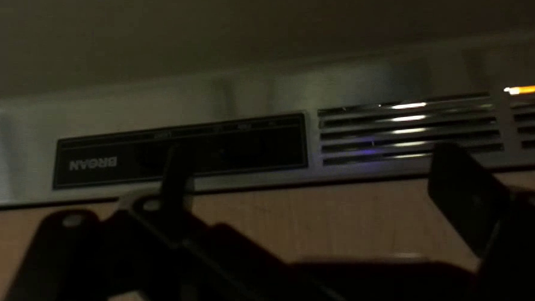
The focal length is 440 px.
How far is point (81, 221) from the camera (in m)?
0.10
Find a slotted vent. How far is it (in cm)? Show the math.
Location: (387, 131)
Opposite edges: (320, 137), (495, 121)
Span in pixels = √((495 − 320)² + (137 − 121)²) = 176 px
Real span ≈ 8.0 cm
Distance from the camera = focal length × real span / span in pixels = 440 × 8.0 / 176 = 20.0 cm
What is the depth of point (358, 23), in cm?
21.7
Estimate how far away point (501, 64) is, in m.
0.21
